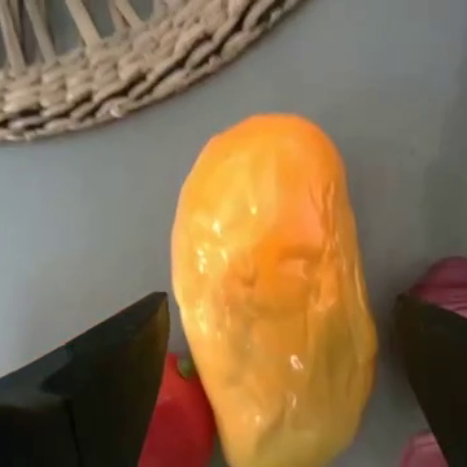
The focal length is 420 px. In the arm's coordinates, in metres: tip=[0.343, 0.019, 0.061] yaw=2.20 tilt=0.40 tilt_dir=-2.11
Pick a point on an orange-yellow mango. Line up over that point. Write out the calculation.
Orange-yellow mango: pixel (273, 286)
Going straight down, the gripper lands at: (285, 307)
Error right in the image ≈ -0.004 m
Error up in the image ≈ 0.007 m
Image right, in the arm's axes = (cos(yaw), sin(yaw)) = (cos(2.20), sin(2.20)) = (-0.589, 0.808)
Image up, in the arm's axes = (-sin(yaw), cos(yaw)) = (-0.808, -0.589)
Move = error right × image right + error up × image up = -0.004 × (-0.589, 0.808) + 0.007 × (-0.808, -0.589) = (-0.003, -0.007) m
Target = tip + move = (0.343, 0.019) + (-0.003, -0.007) = (0.340, 0.012) m
Distance to move = √((-0.003)² + (-0.007)²) = 0.008 m
Lined up to begin with (within 0.02 m)? 0.008 < 0.02, so yes
